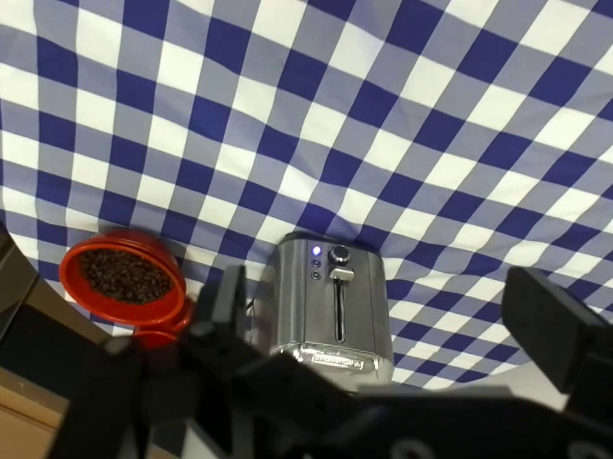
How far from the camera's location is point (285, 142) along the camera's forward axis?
0.523 metres

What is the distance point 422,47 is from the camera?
44.9cm

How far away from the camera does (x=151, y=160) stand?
21.49 inches

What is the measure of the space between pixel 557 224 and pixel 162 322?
545mm

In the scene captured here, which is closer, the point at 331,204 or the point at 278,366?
the point at 278,366

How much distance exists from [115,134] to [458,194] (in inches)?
15.91

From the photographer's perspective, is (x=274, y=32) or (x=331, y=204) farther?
(x=331, y=204)

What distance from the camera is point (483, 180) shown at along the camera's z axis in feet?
1.804

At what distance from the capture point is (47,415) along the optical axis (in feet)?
3.240

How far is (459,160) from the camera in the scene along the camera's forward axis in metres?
0.532

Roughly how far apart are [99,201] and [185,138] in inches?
6.33

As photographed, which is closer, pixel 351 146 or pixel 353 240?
pixel 351 146

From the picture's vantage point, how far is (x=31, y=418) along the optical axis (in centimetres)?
99.7

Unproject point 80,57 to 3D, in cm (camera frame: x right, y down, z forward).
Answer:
(-22.7, -17.4, 46.2)

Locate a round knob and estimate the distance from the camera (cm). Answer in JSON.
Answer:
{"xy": [338, 255], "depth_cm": 57.4}

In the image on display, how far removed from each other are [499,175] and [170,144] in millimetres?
376

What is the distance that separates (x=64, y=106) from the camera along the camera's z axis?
1.644 feet

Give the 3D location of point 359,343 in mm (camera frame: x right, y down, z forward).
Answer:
(57, 123, 506)
